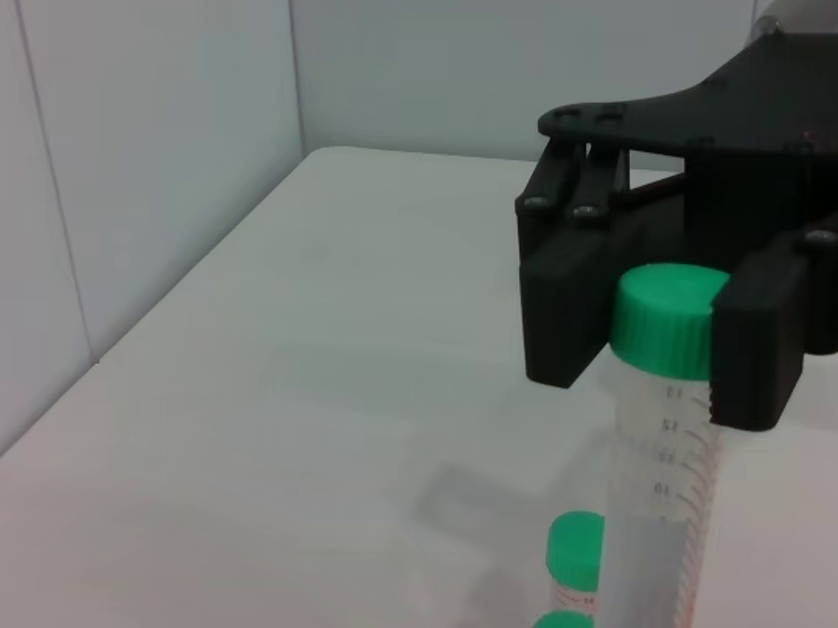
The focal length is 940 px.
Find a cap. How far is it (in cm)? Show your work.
Location: (576, 533)
Endpoints: (571, 587), (578, 511)
Size in the image = sqrt((578 - 571)^2 + (587 - 511)^2) = 76 px
Physical size: about 2.3 cm
Distance = focal length * physical size / size in the image = 940 * 2.3 / 76 = 28.4 cm
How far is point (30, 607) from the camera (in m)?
0.407
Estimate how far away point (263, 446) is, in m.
0.502
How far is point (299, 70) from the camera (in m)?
0.883
